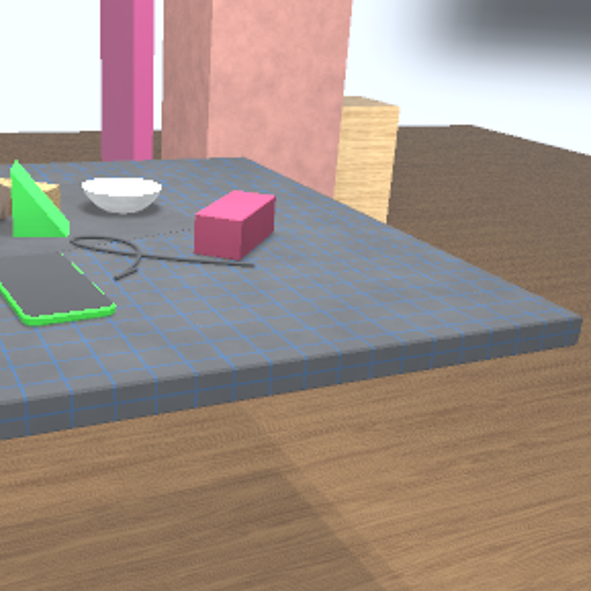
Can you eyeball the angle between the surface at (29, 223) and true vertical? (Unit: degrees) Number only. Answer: 0
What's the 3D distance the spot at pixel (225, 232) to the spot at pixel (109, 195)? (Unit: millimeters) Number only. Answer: 190
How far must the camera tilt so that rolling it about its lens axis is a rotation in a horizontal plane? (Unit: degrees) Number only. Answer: 70
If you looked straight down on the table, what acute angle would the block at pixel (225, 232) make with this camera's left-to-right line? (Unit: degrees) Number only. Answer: 75
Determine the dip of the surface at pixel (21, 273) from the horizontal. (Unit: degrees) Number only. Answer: 0
